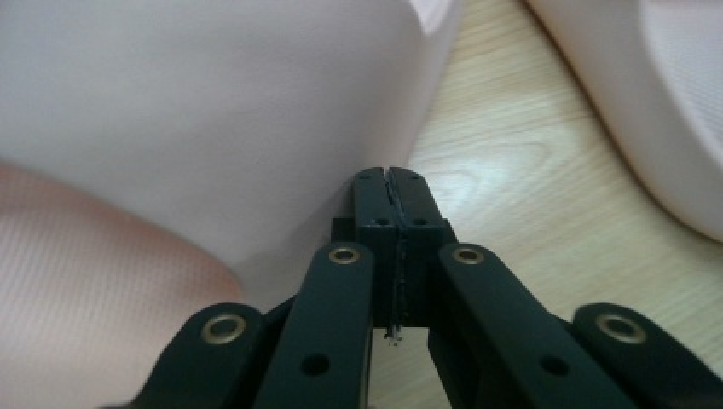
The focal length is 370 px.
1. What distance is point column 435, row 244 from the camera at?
8.1 cm
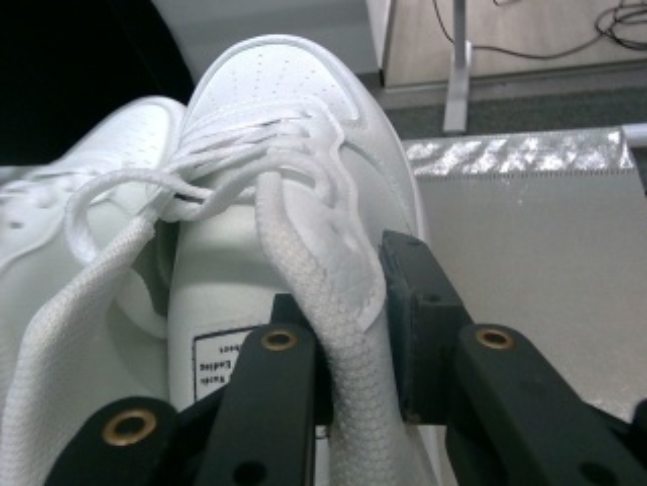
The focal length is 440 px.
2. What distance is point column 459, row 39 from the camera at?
149.9 cm
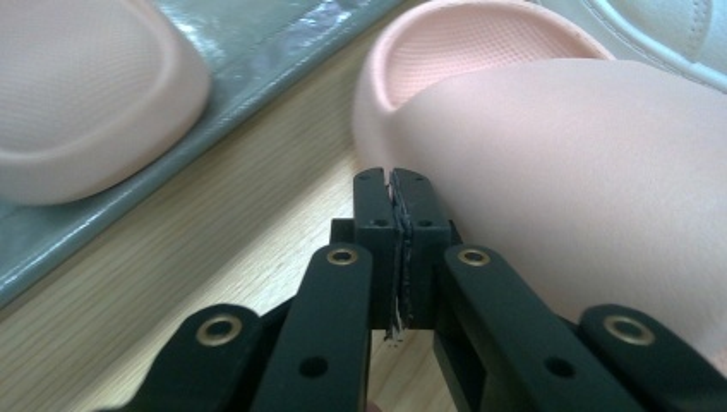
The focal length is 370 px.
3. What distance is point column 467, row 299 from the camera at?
6.4 cm
